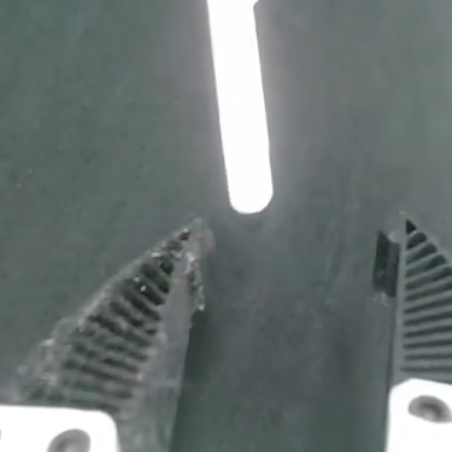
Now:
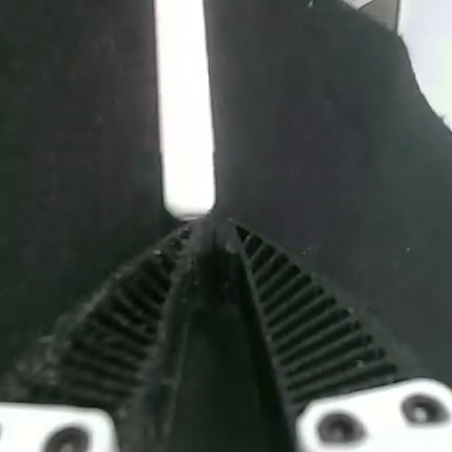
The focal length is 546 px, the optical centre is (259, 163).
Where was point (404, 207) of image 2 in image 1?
out of view
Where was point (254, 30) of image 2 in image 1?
[308, 11]
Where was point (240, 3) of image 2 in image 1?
out of view
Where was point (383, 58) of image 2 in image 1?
[445, 15]
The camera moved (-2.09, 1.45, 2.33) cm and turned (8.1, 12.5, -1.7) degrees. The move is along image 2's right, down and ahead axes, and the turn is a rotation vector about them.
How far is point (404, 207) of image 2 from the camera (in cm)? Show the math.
In image 1: out of view, so can't triangulate
Depth ~ 17.9 cm
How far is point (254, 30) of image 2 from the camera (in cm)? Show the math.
In image 1: (308, 11)
Lens distortion: small
Corrected for the turn = (308, 11) rotated by (-8.1, -12.5, 1.7) degrees = (192, 91)
Shift in x = 192 - 254 = -62 px
Pixels from centre = 192 - 259 = -67 px
Depth = (focal length * move right - pixels from centre * move ahead) / shift = (546 * (-2.09) - (-67) * 2.33) / (-62) = (-1141.14 - (-156.11)) / (-62) = -985.03 / (-62) = 15.9 cm
